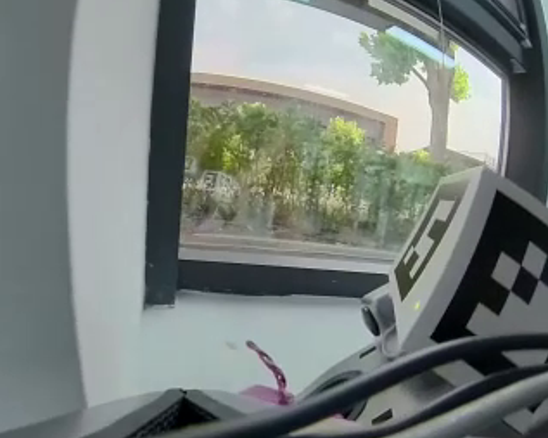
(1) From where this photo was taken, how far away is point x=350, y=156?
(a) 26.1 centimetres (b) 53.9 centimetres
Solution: (b)
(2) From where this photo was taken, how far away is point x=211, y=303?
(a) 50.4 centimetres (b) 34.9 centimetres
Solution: (b)
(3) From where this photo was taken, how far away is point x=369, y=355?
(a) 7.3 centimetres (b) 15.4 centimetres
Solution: (b)
